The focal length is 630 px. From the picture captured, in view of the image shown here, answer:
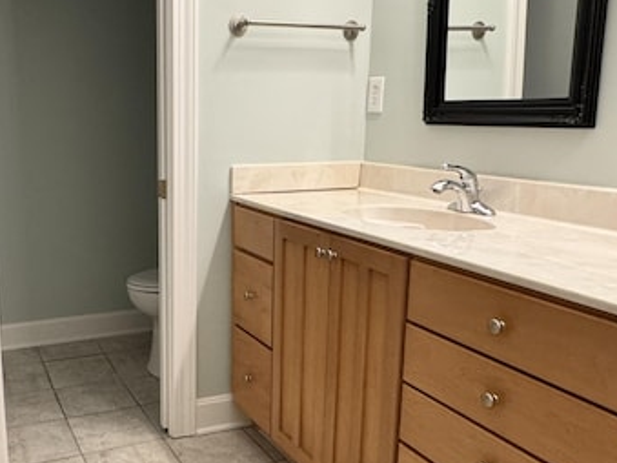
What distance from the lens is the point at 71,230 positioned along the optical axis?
3.03 metres

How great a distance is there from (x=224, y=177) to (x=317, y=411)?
0.84 m

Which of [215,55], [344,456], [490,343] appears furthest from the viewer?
[215,55]

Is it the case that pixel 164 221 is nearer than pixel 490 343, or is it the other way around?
pixel 490 343

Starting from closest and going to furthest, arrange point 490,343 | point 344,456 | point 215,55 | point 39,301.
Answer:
1. point 490,343
2. point 344,456
3. point 215,55
4. point 39,301

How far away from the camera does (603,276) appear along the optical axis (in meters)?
1.19

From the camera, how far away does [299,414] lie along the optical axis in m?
1.87

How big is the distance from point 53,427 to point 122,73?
173 centimetres

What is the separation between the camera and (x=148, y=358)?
293 centimetres

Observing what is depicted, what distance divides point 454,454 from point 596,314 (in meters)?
0.45

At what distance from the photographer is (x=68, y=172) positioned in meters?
2.97

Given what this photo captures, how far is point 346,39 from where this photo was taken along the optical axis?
7.54 feet

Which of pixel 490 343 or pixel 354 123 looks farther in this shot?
pixel 354 123

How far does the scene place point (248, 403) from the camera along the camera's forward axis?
2177 millimetres

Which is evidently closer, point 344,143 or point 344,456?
point 344,456

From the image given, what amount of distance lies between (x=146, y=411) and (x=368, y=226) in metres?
1.34

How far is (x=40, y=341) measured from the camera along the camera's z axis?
9.87 feet

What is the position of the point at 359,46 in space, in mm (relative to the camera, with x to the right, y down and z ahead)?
(170, -662, 2329)

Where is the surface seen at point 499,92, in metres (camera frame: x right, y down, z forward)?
(0.52, -0.39, 1.89)

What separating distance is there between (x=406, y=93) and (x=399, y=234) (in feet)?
2.82

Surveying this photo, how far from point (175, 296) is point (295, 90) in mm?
832

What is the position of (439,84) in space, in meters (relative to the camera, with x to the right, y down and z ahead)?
(0.40, -0.46, 2.08)

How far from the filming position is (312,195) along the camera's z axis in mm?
2217
